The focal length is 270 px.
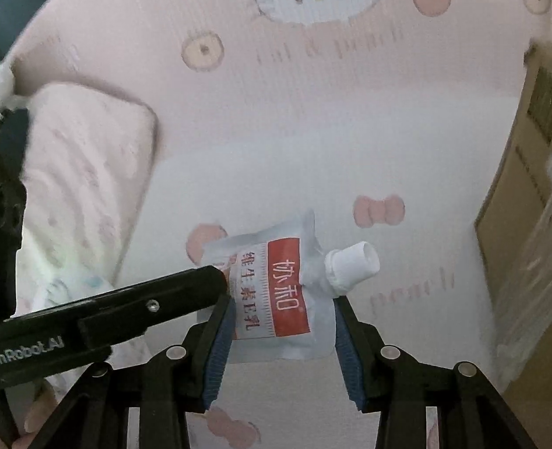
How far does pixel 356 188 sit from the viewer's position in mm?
308

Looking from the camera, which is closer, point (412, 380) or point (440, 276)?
point (412, 380)

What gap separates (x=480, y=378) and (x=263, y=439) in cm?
22.8

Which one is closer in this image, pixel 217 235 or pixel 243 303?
pixel 243 303

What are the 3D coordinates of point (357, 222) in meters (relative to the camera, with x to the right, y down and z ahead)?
(0.090, -0.002, 0.287)

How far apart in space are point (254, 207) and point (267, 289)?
0.225m

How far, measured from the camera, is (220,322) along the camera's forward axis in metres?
0.096

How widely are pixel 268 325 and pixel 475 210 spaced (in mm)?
275

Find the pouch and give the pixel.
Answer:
(279, 294)

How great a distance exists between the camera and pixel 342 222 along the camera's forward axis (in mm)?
293

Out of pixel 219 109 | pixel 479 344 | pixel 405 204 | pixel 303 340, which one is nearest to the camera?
pixel 303 340

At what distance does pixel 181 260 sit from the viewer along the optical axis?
325 millimetres

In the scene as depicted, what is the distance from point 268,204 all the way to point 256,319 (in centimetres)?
22.5

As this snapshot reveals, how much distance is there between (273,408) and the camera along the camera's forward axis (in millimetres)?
214

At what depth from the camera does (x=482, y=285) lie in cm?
21.1

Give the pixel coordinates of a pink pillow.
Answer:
(90, 162)

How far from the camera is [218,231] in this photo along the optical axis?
1.086ft

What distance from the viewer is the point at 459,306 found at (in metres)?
0.211

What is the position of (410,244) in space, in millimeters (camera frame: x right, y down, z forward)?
(141, 21, 257)
